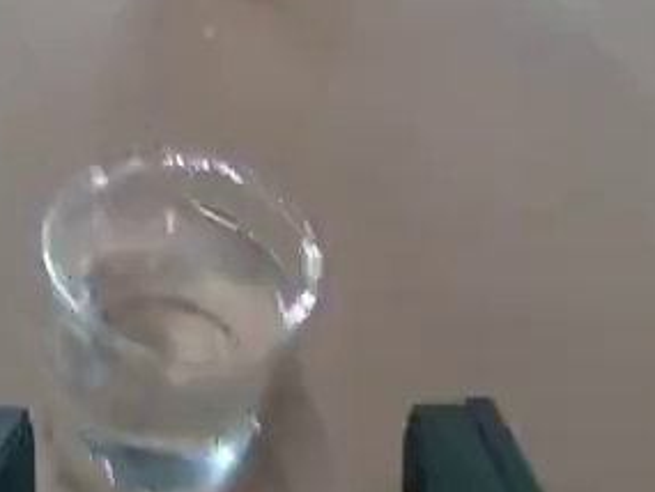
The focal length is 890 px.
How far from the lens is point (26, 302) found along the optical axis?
0.253 meters

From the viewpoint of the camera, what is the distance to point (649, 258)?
0.328m

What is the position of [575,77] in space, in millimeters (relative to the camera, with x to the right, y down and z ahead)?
(111, -77, 400)

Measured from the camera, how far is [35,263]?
263 mm

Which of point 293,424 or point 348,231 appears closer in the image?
point 293,424

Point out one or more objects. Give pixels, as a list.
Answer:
- measuring cup [173,327]

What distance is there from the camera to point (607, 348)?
0.966 feet

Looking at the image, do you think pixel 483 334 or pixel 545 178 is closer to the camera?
pixel 483 334

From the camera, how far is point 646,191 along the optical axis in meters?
0.355

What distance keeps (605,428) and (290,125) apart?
14.9 cm

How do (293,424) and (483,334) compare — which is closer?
(293,424)

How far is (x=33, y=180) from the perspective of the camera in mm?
284

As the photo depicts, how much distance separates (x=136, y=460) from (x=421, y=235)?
0.127 m

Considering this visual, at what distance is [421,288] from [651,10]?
261mm

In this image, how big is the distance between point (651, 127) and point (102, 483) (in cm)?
27.7

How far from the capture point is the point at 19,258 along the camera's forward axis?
262 millimetres

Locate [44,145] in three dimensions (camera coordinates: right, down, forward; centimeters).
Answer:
(-9.6, -3.4, 29.5)

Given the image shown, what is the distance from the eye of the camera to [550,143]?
36.2 centimetres
